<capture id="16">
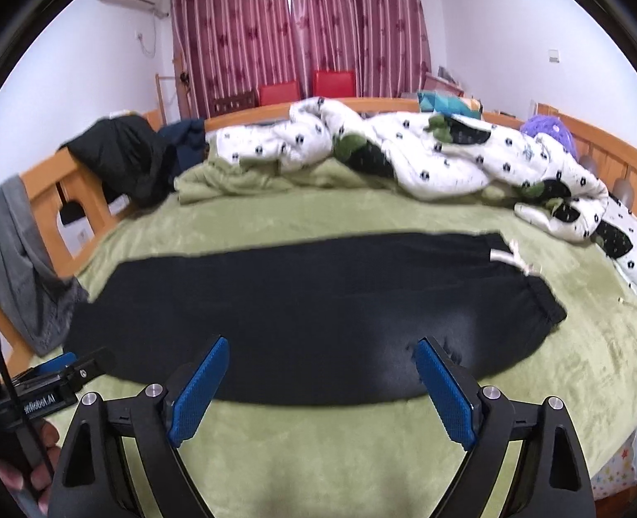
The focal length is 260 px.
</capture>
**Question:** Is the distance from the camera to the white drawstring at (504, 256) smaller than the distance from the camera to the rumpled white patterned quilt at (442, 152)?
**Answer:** yep

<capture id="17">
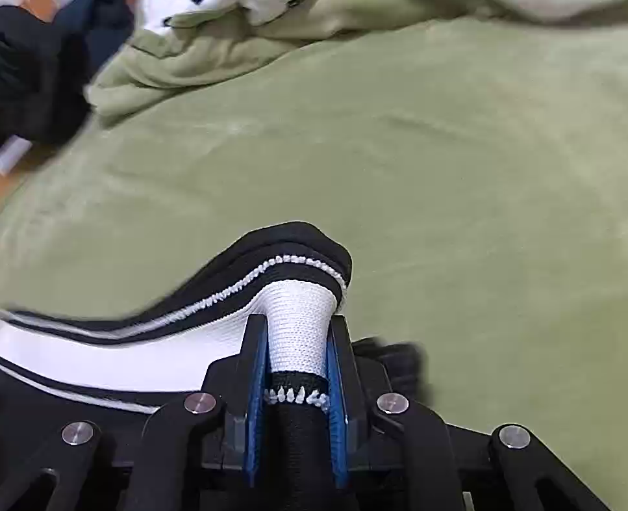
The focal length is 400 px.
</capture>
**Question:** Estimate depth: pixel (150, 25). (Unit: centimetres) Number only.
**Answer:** 59.2

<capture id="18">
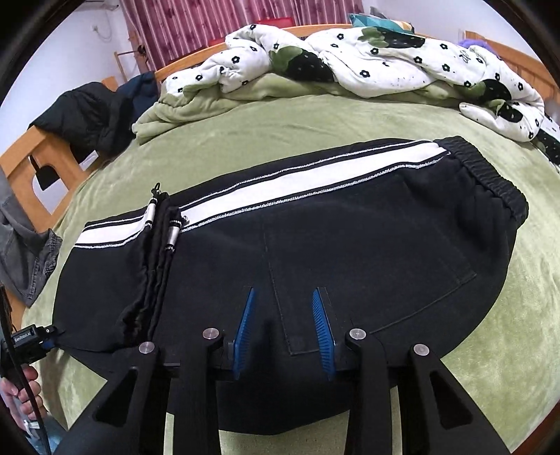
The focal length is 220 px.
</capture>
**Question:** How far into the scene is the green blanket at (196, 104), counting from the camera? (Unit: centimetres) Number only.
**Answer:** 55.2

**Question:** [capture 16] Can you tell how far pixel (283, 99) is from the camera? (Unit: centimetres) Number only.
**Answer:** 187.8

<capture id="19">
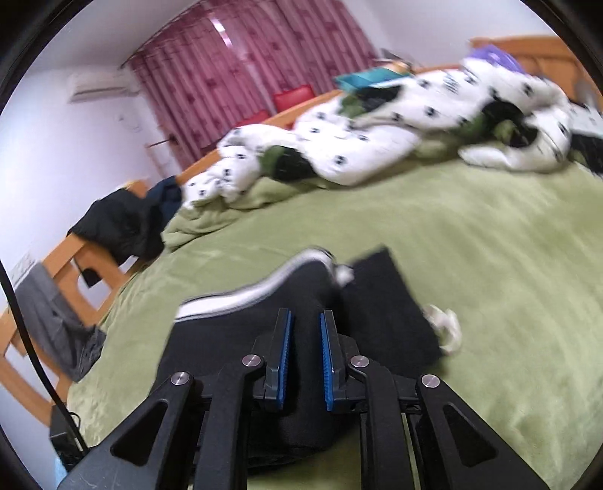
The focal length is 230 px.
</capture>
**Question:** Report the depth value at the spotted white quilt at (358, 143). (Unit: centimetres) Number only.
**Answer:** 51.8

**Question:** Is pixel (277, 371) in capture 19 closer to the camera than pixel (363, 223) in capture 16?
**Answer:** yep

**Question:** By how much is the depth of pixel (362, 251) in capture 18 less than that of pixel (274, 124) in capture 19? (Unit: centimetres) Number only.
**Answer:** 69.4

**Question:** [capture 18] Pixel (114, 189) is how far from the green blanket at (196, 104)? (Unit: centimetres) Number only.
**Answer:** 36.1

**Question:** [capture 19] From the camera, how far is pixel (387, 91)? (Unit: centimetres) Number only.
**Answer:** 47.2

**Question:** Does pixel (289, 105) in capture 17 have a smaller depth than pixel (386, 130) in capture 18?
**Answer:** nope

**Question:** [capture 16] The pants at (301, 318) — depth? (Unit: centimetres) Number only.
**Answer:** 33.9

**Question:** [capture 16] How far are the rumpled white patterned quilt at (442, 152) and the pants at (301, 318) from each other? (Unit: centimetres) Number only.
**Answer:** 61.7

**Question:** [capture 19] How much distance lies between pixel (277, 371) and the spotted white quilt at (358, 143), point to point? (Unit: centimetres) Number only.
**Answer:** 56.6

